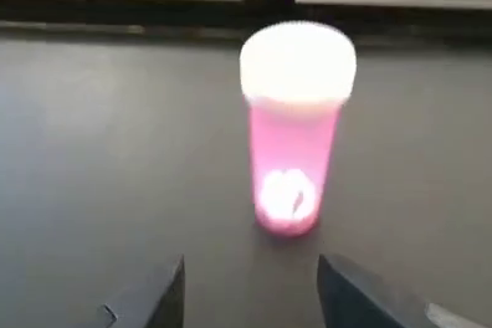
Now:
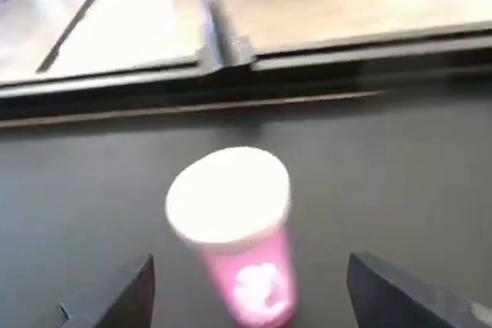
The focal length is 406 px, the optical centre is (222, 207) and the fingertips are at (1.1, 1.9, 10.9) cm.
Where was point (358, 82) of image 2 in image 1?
[393, 30]
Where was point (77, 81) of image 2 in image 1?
out of view
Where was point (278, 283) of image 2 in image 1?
[304, 193]
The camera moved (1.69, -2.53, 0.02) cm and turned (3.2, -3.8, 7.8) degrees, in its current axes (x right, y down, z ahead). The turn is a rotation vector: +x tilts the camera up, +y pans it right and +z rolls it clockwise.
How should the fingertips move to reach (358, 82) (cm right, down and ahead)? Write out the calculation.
Match in image 1: (393, 30)
Lens distortion: small
Corrected for the turn = (393, 30) rotated by (-3.2, 3.8, -7.8) degrees = (396, 28)
Parallax in y = 28 - 82 = -54 px
Pixels from centre = 28 - 207 = -179 px
Depth = (focal length · move down - pixels from centre · move ahead) / parallax = (406 · (-2.53) - (-179) · 0.02) / (-54) = (-1027.18 - (-3.58)) / (-54) = -1023.6 / (-54) = 19.0 cm
Right of the camera = (x - centre x) · depth / focal length = (358 - 222) · 19.0 / 406 = 6.4 cm
Down from the camera = (y - centre y) · depth / focal length = (82 - 207) · 19.0 / 406 = -5.8 cm
Offset = (right, down, depth) - fingertips = (6.4, -5.8, 19.0) - (1.1, 1.9, 10.9) = (5.3, -7.7, 8.1) cm
Between the fingers? no
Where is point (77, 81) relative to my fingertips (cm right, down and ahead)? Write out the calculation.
Match in image 1: out of view, so can't triangulate
Estimated depth ≈ 22.0 cm
Right of the camera = (x - centre x) · depth / focal length = (77 - 222) · 22.0 / 406 = -7.9 cm
Down from the camera = (y - centre y) · depth / focal length = (81 - 207) · 22.0 / 406 = -6.8 cm
Offset = (right, down, depth) - fingertips = (-7.9, -6.8, 22.0) - (1.1, 1.9, 10.9) = (-9.0, -8.7, 11.1) cm
Between the fingers? no
